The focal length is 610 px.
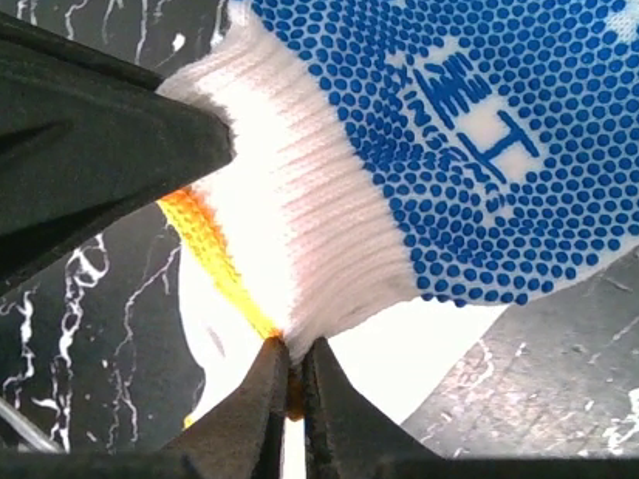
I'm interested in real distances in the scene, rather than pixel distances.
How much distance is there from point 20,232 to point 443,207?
0.10 meters

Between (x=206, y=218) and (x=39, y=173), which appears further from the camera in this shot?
(x=206, y=218)

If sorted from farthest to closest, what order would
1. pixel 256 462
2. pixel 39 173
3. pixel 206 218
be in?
1. pixel 206 218
2. pixel 39 173
3. pixel 256 462

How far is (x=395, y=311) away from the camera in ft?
0.77

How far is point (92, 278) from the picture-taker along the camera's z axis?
32.0cm

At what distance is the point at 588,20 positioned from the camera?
16.8 centimetres

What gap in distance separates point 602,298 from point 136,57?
0.22 metres

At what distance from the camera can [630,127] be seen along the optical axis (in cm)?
15.9

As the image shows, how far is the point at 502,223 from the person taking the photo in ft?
0.50

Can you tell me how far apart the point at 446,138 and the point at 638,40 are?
57mm

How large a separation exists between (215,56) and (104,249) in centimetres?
19.8

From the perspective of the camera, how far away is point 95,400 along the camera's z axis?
1.118 ft

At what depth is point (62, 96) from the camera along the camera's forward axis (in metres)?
0.12

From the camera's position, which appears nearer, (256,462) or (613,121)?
(256,462)

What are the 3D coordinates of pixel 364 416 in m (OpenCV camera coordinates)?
(0.007, 0.027, 0.091)

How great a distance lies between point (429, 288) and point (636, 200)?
0.06 m

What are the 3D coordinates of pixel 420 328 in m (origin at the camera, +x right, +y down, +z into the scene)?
(0.039, 0.034, 0.234)

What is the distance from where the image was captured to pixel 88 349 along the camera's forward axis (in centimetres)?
33.3

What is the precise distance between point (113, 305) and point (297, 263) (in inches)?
8.32

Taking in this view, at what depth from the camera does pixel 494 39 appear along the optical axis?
174 mm

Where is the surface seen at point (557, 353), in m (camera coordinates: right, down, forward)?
(0.084, 0.040, 0.213)

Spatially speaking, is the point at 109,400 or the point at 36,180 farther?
the point at 109,400

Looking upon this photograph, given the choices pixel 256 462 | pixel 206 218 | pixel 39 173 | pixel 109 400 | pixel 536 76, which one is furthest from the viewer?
pixel 109 400
